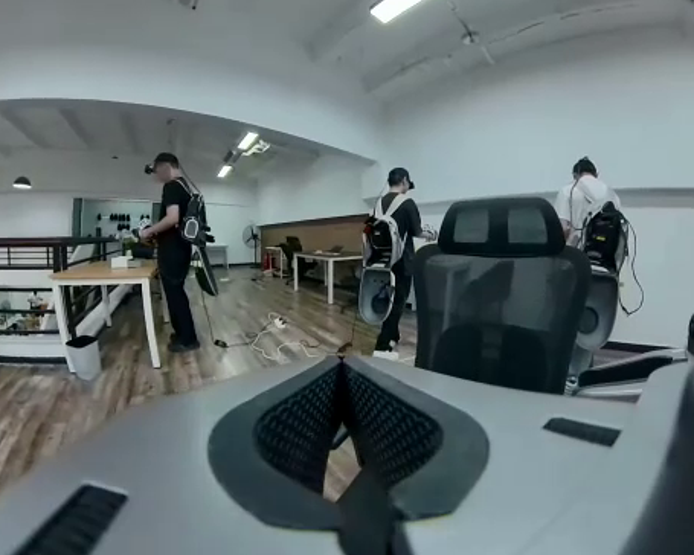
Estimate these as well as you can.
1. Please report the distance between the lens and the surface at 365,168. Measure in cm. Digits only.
323
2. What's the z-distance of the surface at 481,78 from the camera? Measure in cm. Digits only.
184
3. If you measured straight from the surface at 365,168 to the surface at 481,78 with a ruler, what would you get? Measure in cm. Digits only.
200
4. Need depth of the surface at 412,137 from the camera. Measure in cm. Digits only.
271
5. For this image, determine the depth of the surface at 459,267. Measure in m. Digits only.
0.65
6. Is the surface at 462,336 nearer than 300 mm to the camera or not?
No.
